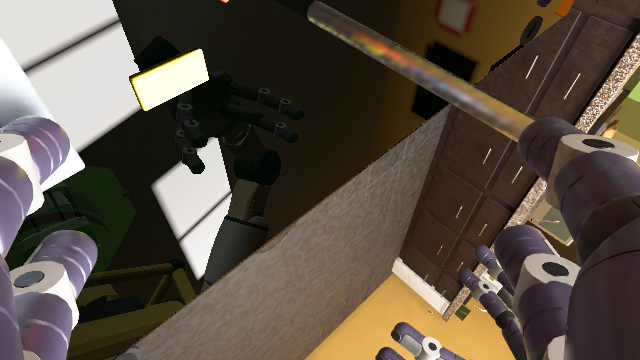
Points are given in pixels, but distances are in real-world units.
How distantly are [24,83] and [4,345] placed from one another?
0.148 m

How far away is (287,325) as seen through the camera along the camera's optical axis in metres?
3.510

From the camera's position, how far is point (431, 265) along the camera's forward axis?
179.74 inches

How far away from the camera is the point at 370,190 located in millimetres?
3012

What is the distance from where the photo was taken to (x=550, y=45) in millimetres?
2356

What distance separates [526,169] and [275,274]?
1.943 m

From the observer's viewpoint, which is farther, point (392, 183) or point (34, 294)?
point (392, 183)

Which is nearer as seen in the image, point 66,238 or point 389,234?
point 66,238

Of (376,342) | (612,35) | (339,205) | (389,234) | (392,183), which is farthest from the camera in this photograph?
(376,342)

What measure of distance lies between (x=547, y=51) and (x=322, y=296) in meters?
2.639

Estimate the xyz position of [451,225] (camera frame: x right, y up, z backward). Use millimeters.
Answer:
(1273, -441, -3919)

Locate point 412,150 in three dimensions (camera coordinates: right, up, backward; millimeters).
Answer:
(720, 230, -3150)

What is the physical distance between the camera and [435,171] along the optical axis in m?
3.706

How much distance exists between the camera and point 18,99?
0.179 metres

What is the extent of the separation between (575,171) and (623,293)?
75 millimetres

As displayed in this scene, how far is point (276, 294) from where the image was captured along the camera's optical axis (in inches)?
114.11

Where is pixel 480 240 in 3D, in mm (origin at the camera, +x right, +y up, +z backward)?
(1477, -557, -3724)

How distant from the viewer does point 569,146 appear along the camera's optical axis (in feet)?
0.500

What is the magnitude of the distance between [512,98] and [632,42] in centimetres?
76.5

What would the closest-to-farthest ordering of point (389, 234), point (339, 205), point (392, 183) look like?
point (339, 205)
point (392, 183)
point (389, 234)

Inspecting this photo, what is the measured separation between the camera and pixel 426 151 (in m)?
3.411

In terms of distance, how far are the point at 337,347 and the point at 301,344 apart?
2.568ft
